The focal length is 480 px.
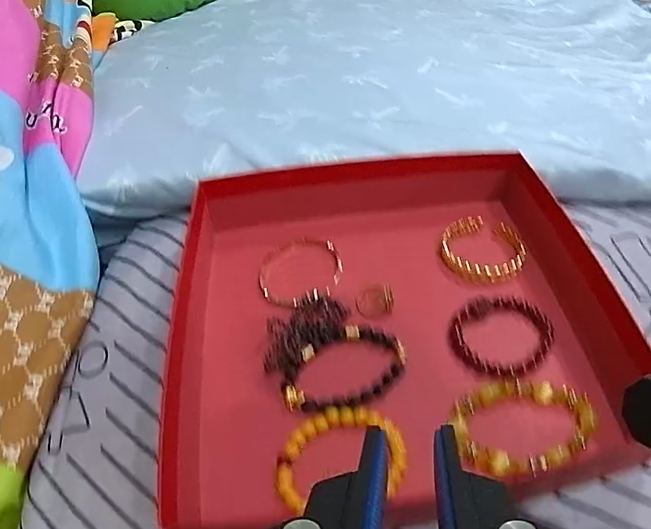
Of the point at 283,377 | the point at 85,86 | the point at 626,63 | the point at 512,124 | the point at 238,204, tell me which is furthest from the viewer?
the point at 626,63

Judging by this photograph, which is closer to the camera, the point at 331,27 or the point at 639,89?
the point at 639,89

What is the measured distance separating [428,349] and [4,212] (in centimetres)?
32.8

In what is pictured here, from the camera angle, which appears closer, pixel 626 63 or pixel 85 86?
pixel 85 86

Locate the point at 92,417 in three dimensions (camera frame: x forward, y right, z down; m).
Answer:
(0.257, -0.144, 0.086)

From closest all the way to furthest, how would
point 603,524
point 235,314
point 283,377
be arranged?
1. point 603,524
2. point 283,377
3. point 235,314

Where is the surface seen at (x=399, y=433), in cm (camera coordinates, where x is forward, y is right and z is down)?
(23.3, 3.6, 8.6)

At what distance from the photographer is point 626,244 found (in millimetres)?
325

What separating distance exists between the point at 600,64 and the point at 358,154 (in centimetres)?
42.1

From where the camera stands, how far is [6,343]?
0.275 m

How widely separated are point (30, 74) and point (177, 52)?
247mm

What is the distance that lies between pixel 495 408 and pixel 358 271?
0.131m

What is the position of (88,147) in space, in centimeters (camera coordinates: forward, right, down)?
(41.6, -23.0, -11.4)

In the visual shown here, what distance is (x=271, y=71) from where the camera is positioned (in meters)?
0.503

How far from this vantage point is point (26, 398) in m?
0.247

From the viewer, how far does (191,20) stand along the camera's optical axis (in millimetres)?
727

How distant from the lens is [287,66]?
0.511 metres

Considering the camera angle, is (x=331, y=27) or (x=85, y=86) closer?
(x=85, y=86)

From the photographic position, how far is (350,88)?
45.9cm

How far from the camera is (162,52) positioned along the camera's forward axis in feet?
1.972

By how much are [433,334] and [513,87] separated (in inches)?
12.62

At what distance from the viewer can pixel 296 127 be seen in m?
0.400

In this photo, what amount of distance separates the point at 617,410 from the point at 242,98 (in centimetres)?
41.4
